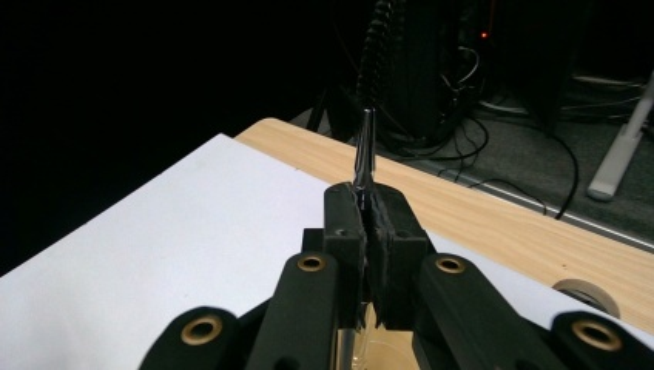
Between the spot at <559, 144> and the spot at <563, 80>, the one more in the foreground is the spot at <563, 80>.
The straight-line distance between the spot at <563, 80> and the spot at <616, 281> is 1.13 meters.
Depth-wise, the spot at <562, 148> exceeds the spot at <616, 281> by 1.04 meters.
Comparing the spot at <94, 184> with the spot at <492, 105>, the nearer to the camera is the spot at <94, 184>.
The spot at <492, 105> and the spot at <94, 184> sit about 1.60 meters from each other.
